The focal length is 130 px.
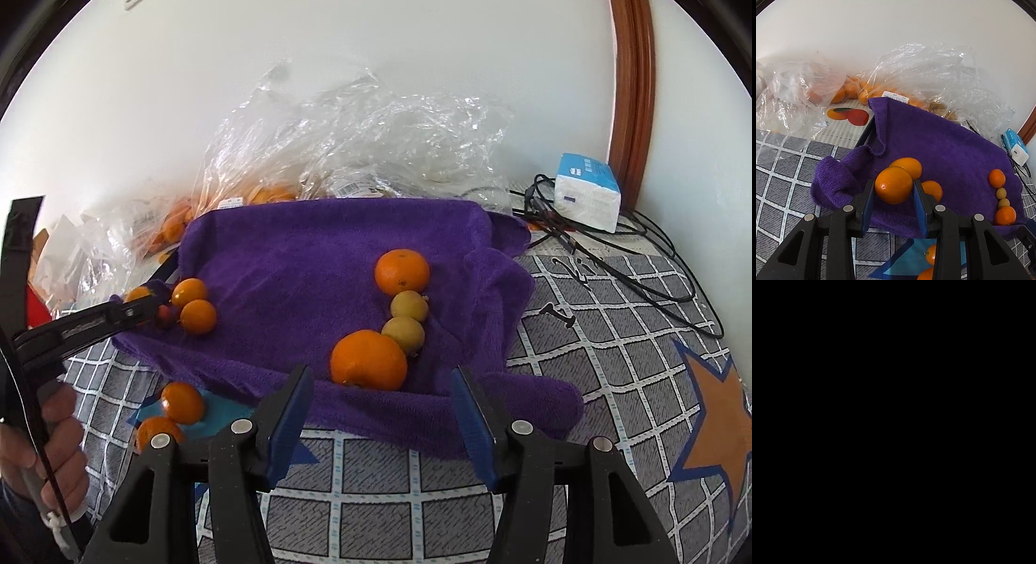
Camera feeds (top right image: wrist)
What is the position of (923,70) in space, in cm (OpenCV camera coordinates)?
(6.5, -16.8, 28.4)

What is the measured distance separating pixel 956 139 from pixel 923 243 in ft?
0.697

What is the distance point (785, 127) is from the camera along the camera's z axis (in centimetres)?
15.4

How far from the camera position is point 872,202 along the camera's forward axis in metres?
0.096

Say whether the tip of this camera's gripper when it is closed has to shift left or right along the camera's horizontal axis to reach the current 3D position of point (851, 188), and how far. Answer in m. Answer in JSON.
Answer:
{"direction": "left", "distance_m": 0.040}

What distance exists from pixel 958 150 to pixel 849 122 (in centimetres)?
22.0

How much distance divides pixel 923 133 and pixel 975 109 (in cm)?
19.4

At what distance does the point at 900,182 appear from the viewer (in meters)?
0.103

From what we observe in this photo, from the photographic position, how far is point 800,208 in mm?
102

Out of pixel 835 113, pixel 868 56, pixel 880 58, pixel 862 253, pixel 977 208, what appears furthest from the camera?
pixel 868 56

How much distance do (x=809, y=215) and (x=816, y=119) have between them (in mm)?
132

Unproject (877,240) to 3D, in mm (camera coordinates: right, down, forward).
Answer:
(-20, 104, 108)

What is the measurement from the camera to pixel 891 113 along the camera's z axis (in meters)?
0.239

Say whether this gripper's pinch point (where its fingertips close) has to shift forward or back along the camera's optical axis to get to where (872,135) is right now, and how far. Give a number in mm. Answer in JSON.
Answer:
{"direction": "forward", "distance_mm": 53}

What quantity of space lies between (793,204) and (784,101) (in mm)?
171

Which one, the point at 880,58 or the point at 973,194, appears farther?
the point at 880,58

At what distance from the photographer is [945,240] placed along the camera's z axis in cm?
4.7

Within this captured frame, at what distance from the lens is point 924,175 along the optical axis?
0.595 feet

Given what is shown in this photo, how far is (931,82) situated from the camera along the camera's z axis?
0.984ft

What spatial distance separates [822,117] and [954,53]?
256 millimetres

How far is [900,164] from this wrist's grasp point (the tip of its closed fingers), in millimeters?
31

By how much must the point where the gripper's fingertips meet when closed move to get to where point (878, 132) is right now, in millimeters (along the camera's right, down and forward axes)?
(-24, -55, 60)

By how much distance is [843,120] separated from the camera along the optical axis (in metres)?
0.229

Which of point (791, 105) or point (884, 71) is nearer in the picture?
point (791, 105)

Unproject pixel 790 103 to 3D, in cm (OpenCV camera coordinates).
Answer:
(-17.8, -6.6, 16.6)

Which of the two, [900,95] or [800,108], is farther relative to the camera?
[900,95]

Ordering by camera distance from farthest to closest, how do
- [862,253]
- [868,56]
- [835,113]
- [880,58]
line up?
1. [868,56]
2. [880,58]
3. [835,113]
4. [862,253]
